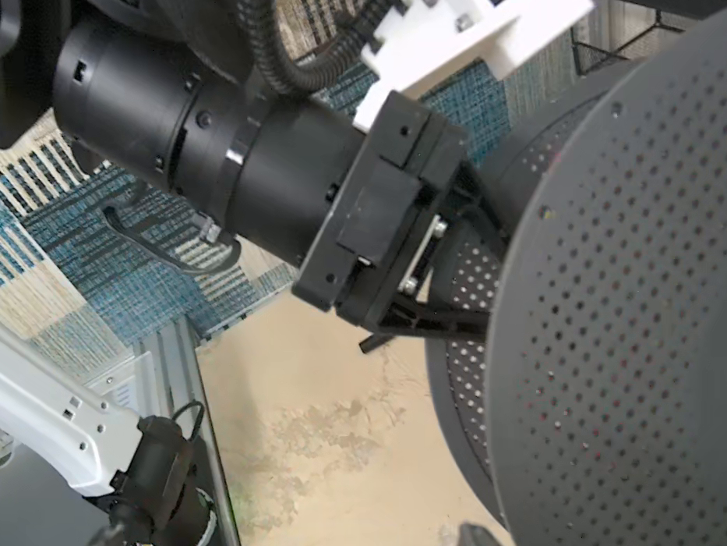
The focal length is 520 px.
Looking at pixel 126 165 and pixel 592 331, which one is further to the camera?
pixel 126 165

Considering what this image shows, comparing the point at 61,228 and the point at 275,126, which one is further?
the point at 61,228

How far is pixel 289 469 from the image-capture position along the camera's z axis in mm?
551

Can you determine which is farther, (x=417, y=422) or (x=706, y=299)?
(x=417, y=422)

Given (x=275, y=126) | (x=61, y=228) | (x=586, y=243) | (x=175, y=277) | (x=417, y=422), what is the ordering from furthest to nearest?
(x=175, y=277) → (x=61, y=228) → (x=417, y=422) → (x=275, y=126) → (x=586, y=243)

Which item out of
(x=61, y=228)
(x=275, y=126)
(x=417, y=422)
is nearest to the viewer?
(x=275, y=126)

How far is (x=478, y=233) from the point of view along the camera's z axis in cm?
19.5

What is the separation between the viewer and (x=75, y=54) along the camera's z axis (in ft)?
0.521

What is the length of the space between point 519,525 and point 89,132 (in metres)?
0.174

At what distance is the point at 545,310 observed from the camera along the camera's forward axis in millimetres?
147

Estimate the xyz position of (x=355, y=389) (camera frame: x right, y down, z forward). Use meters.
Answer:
(-0.013, 0.121, 0.595)

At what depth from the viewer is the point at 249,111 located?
171mm

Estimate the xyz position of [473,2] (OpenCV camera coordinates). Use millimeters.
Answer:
(36, -87, 185)

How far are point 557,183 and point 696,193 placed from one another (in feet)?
0.116

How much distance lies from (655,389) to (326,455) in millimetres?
442

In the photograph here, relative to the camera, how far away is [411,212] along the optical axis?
6.57 inches

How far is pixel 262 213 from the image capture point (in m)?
0.173

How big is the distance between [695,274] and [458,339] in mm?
73

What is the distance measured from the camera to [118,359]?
75.4 centimetres

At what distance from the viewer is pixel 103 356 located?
2.470 feet

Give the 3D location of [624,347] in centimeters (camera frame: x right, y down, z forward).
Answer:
(6.7, 1.8, 15.0)

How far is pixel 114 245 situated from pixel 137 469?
35.3 cm

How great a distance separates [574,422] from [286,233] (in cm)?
9.9
